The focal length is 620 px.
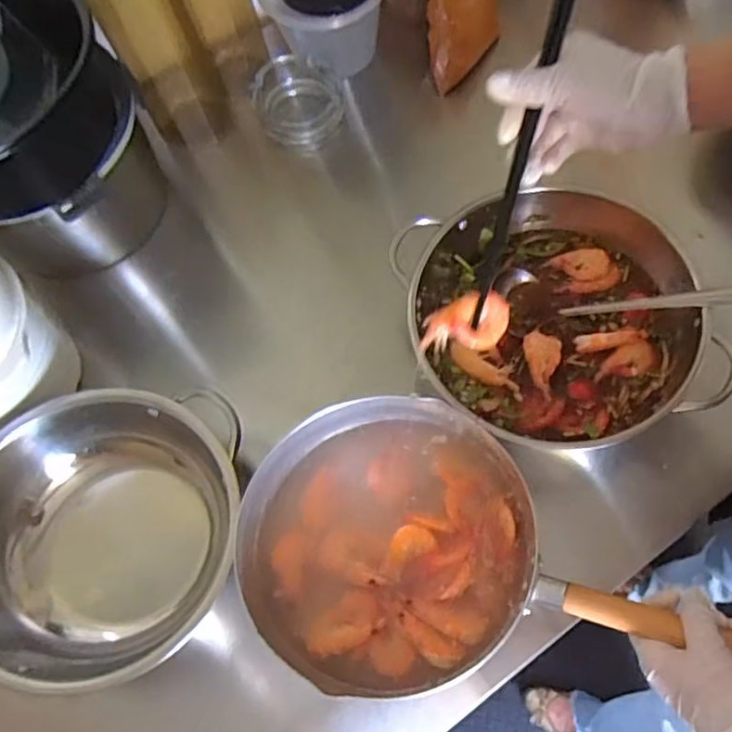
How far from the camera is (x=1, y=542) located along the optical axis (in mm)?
550

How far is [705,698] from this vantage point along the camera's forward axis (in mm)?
376

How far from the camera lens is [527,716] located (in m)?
1.124

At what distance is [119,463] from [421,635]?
32.8 cm

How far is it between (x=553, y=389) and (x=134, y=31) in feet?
1.840

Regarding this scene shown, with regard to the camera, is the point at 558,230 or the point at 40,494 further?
the point at 558,230

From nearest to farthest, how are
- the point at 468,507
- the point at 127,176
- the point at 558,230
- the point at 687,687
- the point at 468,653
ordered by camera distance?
the point at 687,687 → the point at 468,653 → the point at 468,507 → the point at 558,230 → the point at 127,176

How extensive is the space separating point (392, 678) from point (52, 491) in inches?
13.37

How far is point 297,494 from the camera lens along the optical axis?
569 mm

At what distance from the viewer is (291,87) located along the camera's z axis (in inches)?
32.00

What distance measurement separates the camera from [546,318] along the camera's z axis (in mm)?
609

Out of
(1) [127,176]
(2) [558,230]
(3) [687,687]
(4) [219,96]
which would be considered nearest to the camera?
(3) [687,687]

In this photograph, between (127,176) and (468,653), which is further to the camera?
(127,176)

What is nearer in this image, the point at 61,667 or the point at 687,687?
the point at 687,687

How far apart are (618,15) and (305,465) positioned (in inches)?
30.17

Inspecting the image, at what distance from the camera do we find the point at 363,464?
1.902 feet

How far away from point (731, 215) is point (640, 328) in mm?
265

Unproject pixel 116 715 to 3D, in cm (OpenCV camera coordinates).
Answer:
(-24.1, 34.8, 61.2)

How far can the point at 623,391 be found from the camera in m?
0.563

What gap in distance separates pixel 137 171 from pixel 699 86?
1.819 feet

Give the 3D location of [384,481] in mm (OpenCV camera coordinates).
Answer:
(21, 109, 566)

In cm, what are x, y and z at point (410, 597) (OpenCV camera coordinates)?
(4.1, 20.2, 51.7)

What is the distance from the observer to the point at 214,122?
2.672 feet
